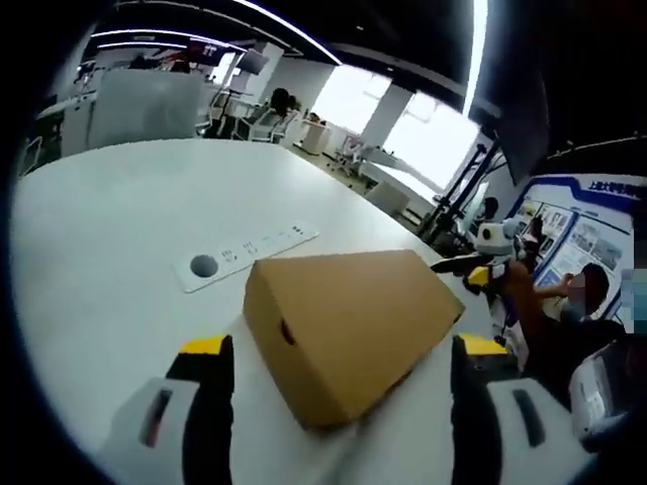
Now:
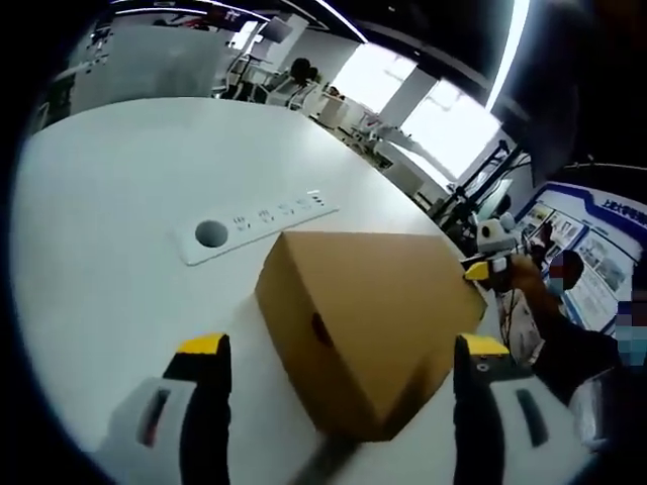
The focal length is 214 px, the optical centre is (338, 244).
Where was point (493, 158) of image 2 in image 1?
[474, 163]
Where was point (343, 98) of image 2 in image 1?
[324, 123]
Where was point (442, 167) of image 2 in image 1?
[427, 180]
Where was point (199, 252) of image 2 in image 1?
[194, 281]
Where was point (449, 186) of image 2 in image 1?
[435, 198]
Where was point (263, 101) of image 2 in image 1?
[246, 134]
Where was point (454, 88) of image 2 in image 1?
[430, 99]
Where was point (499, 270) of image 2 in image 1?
moved
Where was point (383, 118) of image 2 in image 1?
[364, 139]
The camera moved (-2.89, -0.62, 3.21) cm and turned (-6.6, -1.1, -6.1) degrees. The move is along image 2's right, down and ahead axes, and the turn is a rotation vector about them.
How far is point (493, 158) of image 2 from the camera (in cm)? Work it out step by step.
Same point in image 1: (474, 163)
Lens distortion: too large to triangulate
Estimated depth ≈ 124.3 cm
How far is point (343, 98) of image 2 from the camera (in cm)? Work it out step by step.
Same point in image 1: (324, 123)
Lens distortion: too large to triangulate
Estimated depth ≈ 394.9 cm
